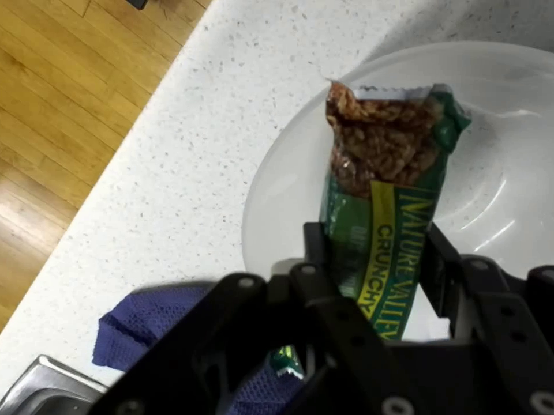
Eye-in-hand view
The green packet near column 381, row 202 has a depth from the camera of 5.7 inches.
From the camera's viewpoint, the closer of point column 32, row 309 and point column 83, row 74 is point column 32, row 309.
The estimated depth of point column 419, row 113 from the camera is 5.4 inches.
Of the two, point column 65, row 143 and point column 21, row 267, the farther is point column 21, row 267.
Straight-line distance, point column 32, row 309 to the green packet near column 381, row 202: 15.5 inches.
